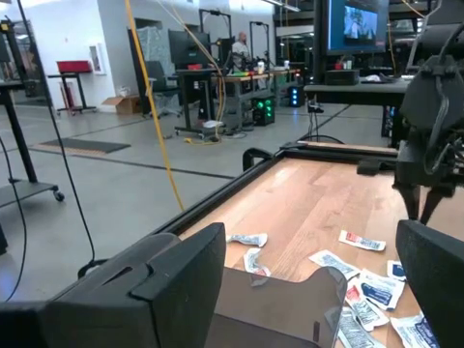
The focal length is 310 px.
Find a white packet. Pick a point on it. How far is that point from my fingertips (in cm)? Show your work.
Where the fingertips would meet: at (309, 232), depth ≈ 11.0 cm
White packet: at (323, 257), depth ≈ 40.1 cm
Forward = object depth - fingertip depth = 40.1 - 11.0 = 29.1 cm
Right of the fingertips ≈ 4.5 cm
Down from the fingertips ≈ 8.4 cm
Distance = √(forward² + right² + down²) = √(29.1² + 4.5² + 8.4²) = 30.6 cm
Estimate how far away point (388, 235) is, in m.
0.45
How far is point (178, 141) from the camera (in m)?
4.33
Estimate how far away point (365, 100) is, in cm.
114.2
